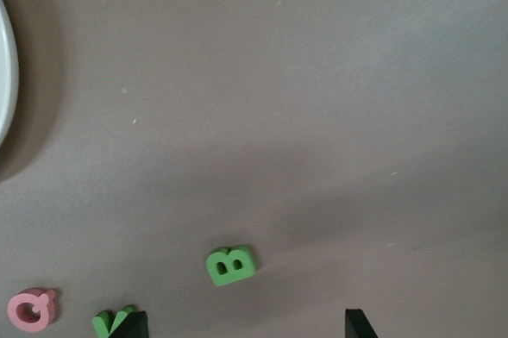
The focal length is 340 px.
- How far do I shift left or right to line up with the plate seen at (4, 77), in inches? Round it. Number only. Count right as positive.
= -6
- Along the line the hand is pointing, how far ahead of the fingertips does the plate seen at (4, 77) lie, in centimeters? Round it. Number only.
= 6
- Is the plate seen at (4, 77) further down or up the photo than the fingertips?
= up
